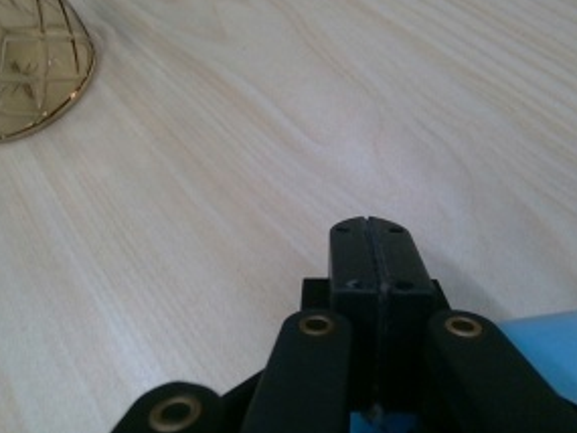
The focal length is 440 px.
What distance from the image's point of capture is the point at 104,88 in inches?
7.63

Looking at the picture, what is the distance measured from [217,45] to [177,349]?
0.415 ft

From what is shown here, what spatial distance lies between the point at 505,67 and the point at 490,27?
21mm

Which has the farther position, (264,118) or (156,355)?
(264,118)

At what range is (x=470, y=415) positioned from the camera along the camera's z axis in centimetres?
5.3

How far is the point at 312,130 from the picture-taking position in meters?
0.160

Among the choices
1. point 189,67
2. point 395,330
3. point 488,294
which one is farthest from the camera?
point 189,67

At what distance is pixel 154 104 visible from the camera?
0.600 ft

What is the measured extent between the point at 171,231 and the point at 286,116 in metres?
0.059

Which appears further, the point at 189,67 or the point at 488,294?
the point at 189,67

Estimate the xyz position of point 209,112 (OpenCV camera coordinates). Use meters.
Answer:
(-0.030, -0.041, 0.175)

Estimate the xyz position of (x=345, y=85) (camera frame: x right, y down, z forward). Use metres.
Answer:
(0.022, -0.050, 0.166)

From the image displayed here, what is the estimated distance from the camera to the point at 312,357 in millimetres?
64

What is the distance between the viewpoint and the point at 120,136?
0.587 ft

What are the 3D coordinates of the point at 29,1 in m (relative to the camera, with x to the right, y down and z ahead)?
(-0.095, -0.079, 0.169)

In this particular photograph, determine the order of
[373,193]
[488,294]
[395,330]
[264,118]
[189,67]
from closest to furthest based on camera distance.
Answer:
[395,330]
[488,294]
[373,193]
[264,118]
[189,67]

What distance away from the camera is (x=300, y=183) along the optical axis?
151 millimetres

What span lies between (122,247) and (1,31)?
9.0 centimetres

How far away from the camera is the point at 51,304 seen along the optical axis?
5.92 inches

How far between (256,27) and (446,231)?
0.122 m

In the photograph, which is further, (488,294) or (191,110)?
(191,110)

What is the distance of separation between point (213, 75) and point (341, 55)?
5.3cm

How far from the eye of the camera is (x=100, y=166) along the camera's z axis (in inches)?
6.84
